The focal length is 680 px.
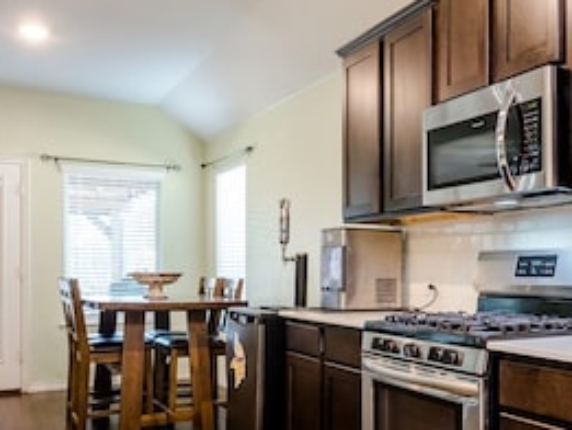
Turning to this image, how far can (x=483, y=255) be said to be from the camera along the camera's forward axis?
296 cm

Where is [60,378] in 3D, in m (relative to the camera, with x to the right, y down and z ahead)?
(-2.00, 1.52, 6.70)

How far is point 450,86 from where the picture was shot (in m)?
2.83

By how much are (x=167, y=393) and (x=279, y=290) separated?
3.62ft

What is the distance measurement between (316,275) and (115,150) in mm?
3032

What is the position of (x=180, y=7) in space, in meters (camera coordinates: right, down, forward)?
(-0.61, -1.29, 4.67)

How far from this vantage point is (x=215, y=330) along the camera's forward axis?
208 inches

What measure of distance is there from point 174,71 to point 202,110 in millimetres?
672

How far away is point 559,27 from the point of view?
2240 mm

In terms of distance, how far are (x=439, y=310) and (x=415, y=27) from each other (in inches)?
54.5

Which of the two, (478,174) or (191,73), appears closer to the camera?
(478,174)

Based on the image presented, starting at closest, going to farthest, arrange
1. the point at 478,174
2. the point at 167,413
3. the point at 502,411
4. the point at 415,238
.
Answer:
1. the point at 502,411
2. the point at 478,174
3. the point at 415,238
4. the point at 167,413

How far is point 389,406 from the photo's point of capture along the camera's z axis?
8.48ft

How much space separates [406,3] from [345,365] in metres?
1.88

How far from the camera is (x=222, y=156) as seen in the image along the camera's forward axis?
685cm

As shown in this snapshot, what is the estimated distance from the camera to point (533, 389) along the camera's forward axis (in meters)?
1.88

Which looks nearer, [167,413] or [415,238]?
[415,238]

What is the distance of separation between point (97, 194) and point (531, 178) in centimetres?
542

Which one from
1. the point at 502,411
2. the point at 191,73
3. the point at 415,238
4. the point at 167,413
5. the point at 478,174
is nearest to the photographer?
the point at 502,411

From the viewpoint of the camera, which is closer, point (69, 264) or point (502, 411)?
point (502, 411)

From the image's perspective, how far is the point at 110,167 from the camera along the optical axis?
23.1 ft

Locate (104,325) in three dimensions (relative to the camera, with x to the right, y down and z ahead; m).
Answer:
(-1.29, 0.83, 5.35)

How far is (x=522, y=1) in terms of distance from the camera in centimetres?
241
